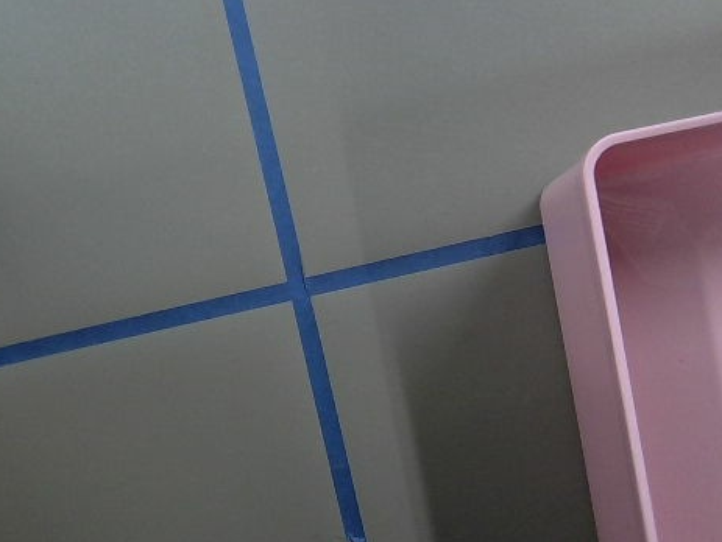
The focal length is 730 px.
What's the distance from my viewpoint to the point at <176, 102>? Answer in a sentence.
Seen from the camera, the point at <176, 102> lies at a depth of 366 mm.
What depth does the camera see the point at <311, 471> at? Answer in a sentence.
The camera sees the point at <311, 471> at a depth of 375 mm.
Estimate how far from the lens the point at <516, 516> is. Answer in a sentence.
Along the camera's viewing axis, the point at <516, 516> is 377 mm out.
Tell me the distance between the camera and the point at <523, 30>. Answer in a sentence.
Relative to the camera, the point at <523, 30> sits at a depth of 367 mm.
